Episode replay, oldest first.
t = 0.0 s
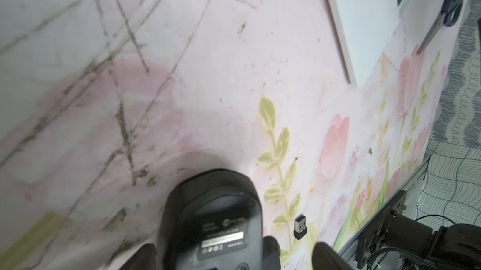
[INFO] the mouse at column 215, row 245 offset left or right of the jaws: 9 mm to the left.
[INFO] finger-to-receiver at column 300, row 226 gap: 124 mm.
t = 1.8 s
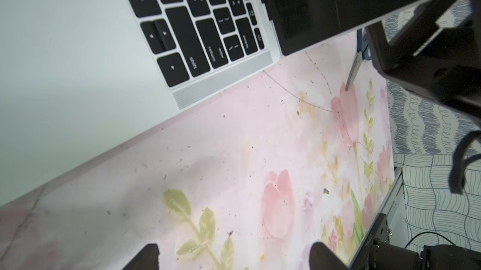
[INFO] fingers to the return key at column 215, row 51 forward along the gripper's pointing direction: 100 mm.
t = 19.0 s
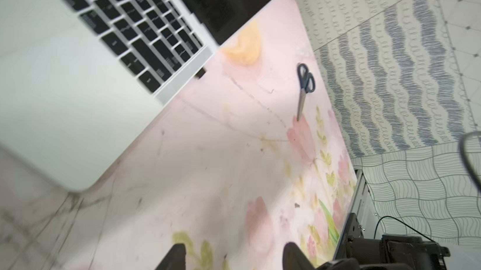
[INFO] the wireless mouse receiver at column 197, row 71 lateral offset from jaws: 42 mm to the left.
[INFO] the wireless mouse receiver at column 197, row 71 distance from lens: 228 mm.
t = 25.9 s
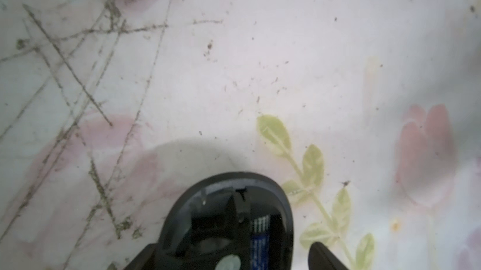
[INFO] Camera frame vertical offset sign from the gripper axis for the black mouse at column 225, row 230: Up.
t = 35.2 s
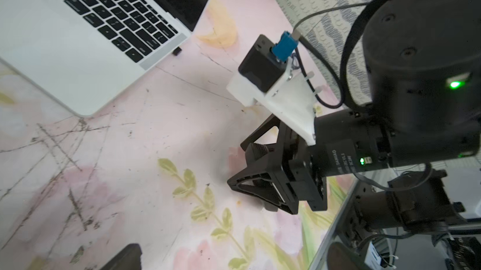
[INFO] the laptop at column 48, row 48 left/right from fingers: 197 mm to the left.
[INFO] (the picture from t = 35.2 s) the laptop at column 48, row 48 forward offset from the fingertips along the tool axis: 166 mm.
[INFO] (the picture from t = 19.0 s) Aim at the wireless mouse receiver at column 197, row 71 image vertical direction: Up.
